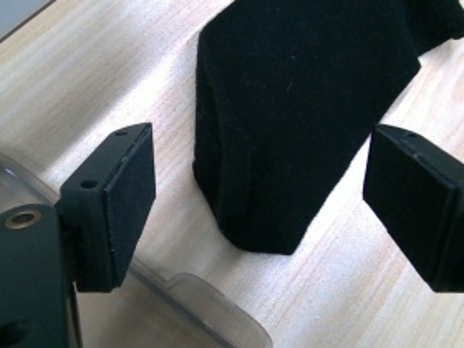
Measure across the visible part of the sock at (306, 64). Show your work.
Actual span ~ 8.0 cm
Edges: (232, 5), (377, 120)
Span in pixels = sqrt((377 - 232)**2 + (120 - 5)**2) = 185 px
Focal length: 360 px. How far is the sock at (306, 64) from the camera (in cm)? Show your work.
Depth = focal length * actual span / span in pixels = 360 * 8.0 / 185 = 15.6 cm
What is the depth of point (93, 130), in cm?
12.9
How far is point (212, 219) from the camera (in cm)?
13.2
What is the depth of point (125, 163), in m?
0.078
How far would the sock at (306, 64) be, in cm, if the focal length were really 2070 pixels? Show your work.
Depth = focal length * actual span / span in pixels = 2070 * 8.0 / 185 = 89.5 cm
